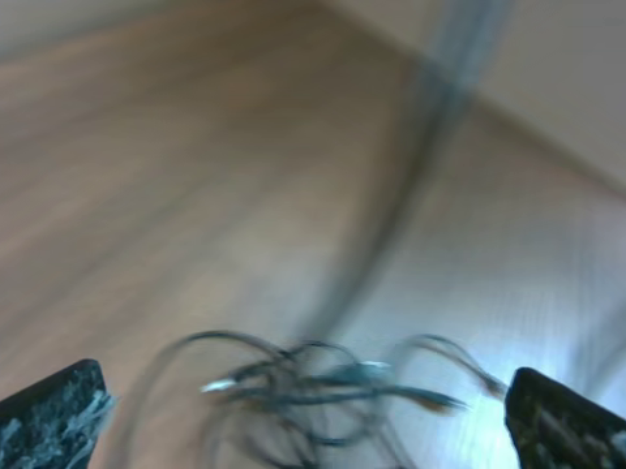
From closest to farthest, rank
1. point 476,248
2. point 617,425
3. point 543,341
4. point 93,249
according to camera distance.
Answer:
point 617,425 < point 93,249 < point 543,341 < point 476,248

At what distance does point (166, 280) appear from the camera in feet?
1.090

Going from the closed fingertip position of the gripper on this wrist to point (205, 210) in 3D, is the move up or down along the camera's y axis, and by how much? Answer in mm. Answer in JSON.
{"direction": "up", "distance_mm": 56}

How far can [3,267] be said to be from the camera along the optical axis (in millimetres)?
295

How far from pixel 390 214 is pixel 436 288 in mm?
97

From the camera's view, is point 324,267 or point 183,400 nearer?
point 183,400

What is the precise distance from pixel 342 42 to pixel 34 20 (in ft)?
1.409

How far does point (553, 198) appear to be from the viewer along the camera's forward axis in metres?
0.616

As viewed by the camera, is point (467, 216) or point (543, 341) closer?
point (543, 341)

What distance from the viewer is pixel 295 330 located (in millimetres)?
345

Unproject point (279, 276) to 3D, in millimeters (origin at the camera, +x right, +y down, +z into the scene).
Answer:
(-29, 37, 371)

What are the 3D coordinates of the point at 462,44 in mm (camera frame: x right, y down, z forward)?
(247, -314, 697)

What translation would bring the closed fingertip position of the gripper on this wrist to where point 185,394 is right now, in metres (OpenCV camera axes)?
(-0.086, 0.075, 0.192)

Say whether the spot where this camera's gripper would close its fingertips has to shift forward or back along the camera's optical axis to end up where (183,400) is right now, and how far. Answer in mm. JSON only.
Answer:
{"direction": "forward", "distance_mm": 189}

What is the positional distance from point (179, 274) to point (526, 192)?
1.631ft

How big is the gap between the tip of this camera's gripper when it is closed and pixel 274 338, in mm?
246

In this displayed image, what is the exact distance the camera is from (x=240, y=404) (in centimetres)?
29.5

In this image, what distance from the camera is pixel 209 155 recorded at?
1.412 feet

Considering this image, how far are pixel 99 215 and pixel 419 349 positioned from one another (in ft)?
0.971

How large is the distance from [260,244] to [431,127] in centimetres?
36.1

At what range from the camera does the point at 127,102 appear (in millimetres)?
436

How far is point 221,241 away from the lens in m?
0.373

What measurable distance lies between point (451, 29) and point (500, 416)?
59.9 cm

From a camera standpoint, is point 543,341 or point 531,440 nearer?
point 531,440

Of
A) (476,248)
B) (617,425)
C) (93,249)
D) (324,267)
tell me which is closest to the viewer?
(617,425)

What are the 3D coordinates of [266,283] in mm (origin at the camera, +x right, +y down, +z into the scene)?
(-40, 42, 362)

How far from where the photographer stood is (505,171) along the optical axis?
0.617 m
